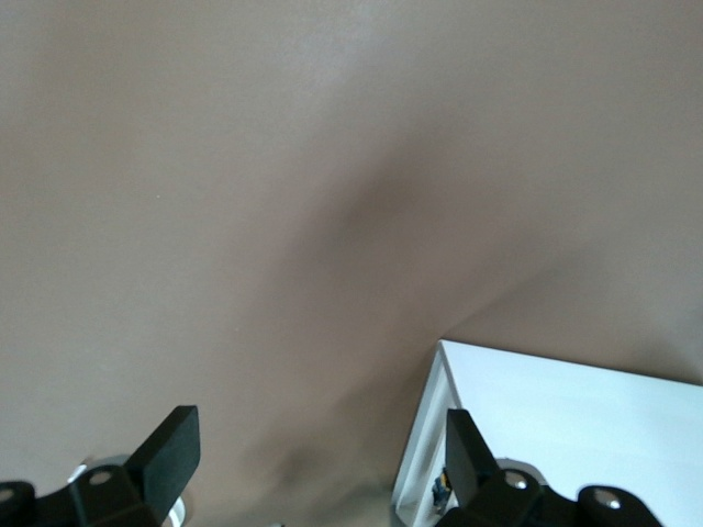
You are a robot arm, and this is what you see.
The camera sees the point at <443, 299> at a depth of 0.464 m.
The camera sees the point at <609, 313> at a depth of 0.473 m.
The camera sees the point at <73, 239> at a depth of 0.434 m.
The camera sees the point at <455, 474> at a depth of 0.133 m.
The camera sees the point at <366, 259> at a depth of 0.444 m.
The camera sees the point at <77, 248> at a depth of 0.438 m.
